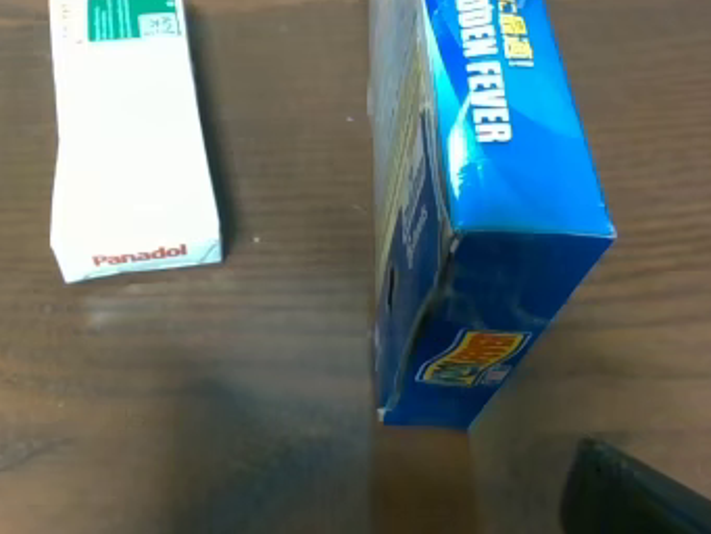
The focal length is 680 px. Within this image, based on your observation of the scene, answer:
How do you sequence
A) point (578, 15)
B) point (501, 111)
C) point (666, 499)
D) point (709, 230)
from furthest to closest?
1. point (578, 15)
2. point (709, 230)
3. point (501, 111)
4. point (666, 499)

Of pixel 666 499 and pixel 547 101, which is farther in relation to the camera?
pixel 547 101

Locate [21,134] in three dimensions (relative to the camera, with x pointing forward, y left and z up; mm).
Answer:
(238, 126, 50)

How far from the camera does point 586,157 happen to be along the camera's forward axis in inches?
4.68

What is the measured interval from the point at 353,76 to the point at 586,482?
202mm

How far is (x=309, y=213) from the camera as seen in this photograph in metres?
0.233

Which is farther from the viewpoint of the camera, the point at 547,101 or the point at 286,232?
the point at 286,232

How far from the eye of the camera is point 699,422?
210mm

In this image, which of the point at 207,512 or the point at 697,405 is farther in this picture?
the point at 697,405

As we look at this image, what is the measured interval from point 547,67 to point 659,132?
0.156m

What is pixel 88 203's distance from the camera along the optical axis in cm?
19.7

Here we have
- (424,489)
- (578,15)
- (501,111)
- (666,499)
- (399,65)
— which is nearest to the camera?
(666,499)

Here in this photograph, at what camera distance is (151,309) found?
20.8cm

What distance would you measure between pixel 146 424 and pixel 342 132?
0.126 metres

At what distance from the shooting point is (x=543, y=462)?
0.199 meters

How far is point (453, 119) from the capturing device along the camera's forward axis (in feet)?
0.397

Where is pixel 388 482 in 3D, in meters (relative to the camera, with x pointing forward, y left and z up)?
(0.191, -0.008, -0.059)

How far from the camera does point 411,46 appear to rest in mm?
150

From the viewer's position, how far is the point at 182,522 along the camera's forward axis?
179 millimetres

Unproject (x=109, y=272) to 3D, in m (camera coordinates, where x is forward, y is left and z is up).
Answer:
(0.207, 0.079, -0.002)

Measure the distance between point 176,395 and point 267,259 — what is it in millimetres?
54

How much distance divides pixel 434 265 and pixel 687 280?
141mm
